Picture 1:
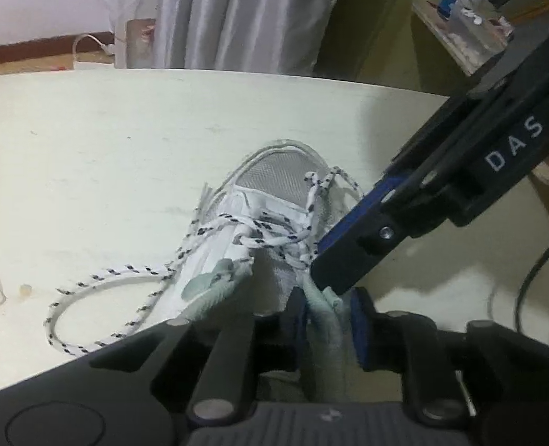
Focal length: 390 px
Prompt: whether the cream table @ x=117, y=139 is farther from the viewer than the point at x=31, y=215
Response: Yes

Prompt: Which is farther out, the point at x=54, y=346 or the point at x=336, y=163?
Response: point at x=336, y=163

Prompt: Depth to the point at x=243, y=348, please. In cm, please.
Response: 8.5

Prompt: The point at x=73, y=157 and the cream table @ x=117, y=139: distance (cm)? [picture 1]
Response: 3.8

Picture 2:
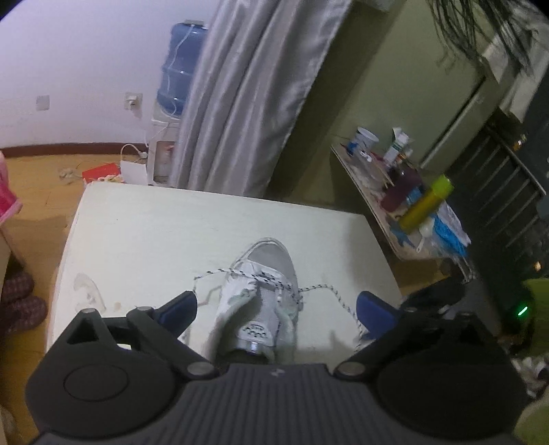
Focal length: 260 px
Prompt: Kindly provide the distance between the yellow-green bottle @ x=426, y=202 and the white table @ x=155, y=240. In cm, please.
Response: 78.3

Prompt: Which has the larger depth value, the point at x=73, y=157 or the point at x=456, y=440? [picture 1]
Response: point at x=73, y=157

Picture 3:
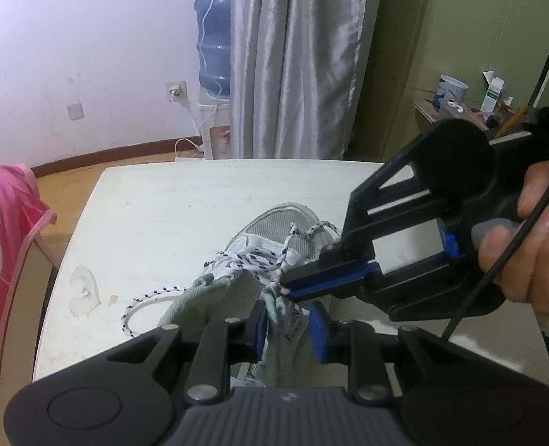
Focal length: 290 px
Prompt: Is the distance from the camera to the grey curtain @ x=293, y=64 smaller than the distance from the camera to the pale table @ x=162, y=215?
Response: No

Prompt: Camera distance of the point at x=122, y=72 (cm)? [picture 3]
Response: 101.7

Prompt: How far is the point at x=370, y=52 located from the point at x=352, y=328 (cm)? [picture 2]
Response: 92.4

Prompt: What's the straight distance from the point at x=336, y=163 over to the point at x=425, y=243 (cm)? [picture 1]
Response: 9.8

